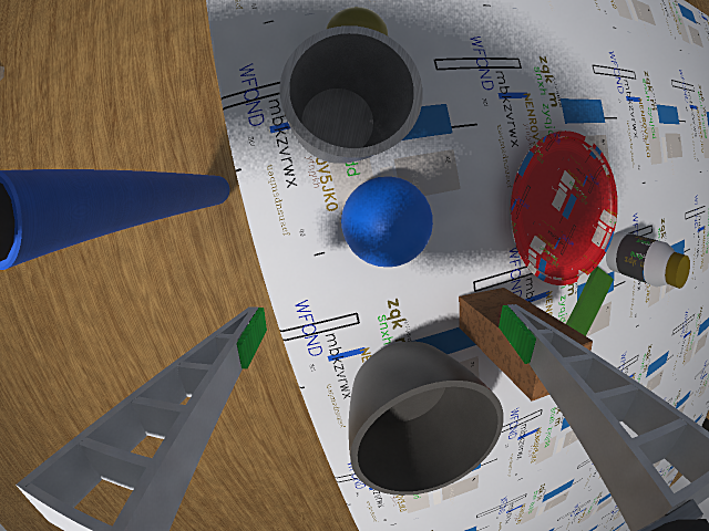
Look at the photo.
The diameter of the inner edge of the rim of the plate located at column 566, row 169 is 13 centimeters.
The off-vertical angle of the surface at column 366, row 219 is 51 degrees.
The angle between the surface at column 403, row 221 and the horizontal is 9 degrees.
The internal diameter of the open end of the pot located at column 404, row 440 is 10 centimeters.
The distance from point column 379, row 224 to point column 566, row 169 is 19 centimeters.
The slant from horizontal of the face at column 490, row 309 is 90 degrees.
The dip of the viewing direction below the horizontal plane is 74 degrees.
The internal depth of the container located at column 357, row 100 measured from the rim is 8 centimeters.
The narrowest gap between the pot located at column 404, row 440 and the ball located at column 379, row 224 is 7 centimeters.
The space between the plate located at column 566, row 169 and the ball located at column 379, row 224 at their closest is 8 centimeters.
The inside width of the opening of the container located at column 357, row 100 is 6 centimeters.
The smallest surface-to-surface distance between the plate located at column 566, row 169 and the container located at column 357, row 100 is 11 centimeters.
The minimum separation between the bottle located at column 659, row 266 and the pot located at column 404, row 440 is 19 centimeters.
